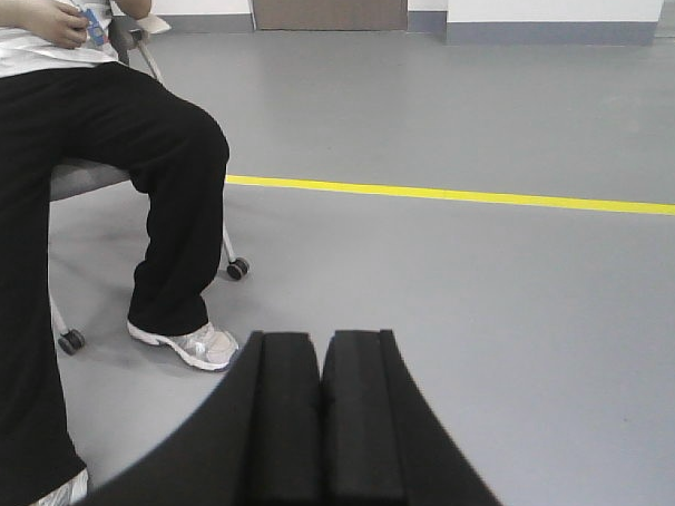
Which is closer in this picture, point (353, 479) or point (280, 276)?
point (353, 479)

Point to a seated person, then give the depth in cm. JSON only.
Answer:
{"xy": [170, 186], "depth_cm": 109.1}

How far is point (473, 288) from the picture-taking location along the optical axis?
1405 millimetres

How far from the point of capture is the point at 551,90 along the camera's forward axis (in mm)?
2336

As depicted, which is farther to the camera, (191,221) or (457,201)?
(457,201)

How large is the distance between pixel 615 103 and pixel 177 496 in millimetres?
2477

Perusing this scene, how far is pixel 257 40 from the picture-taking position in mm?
3201

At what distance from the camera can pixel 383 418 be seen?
3.79 inches

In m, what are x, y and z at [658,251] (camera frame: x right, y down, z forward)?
(0.836, -0.006, 1.470)

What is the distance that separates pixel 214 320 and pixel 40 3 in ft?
2.56

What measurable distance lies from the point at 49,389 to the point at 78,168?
45.1 centimetres

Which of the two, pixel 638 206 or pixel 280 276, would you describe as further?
pixel 638 206

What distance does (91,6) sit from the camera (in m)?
1.21

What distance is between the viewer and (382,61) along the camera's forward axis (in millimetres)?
2772

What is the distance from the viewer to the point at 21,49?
1076 mm

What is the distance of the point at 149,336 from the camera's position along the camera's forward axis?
4.167ft

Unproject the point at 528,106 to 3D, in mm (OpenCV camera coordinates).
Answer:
(771, -593, 2232)

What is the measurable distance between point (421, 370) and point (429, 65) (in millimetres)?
1899
